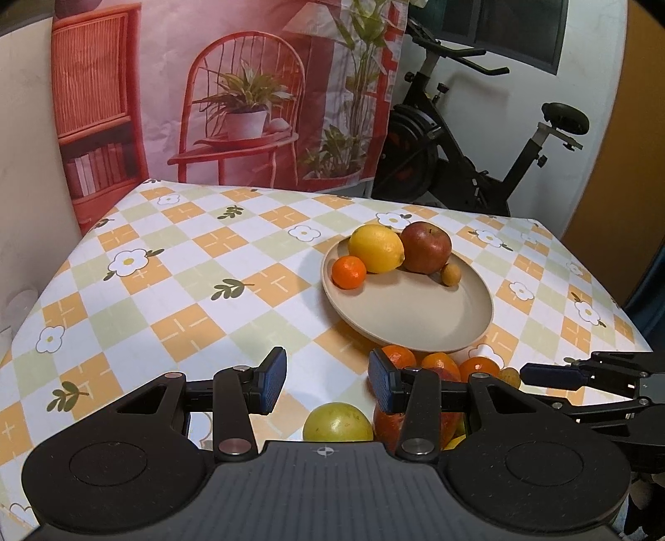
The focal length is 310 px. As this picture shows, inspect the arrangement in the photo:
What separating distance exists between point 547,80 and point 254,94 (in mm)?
1271

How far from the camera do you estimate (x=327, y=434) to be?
0.581 feet

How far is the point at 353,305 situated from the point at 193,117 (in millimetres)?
692

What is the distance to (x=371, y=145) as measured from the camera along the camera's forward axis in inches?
49.83

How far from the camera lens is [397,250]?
33.5cm

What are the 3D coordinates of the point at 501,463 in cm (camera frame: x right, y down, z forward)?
(3.6, 3.8, 4.9)

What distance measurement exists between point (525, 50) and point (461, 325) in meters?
1.589

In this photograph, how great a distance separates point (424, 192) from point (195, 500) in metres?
1.524

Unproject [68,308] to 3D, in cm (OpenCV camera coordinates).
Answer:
(-28.8, 3.0, 25.8)

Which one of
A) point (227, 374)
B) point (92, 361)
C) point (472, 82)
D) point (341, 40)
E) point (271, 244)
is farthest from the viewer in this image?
point (472, 82)

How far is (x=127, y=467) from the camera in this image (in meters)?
0.046

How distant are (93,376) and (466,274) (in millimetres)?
422

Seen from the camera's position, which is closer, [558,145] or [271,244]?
[271,244]

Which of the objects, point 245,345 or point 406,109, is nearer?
point 245,345

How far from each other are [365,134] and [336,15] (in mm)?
539

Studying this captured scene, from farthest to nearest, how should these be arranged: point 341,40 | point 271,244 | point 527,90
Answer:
1. point 527,90
2. point 341,40
3. point 271,244

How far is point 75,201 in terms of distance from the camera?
1.807ft

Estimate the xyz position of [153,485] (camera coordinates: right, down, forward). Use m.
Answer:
(-0.033, 0.039, 0.043)

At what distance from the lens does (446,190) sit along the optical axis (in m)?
1.315

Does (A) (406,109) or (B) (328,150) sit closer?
(B) (328,150)

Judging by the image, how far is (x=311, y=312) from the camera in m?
0.311

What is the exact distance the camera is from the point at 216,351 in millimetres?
259

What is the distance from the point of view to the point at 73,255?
327 mm
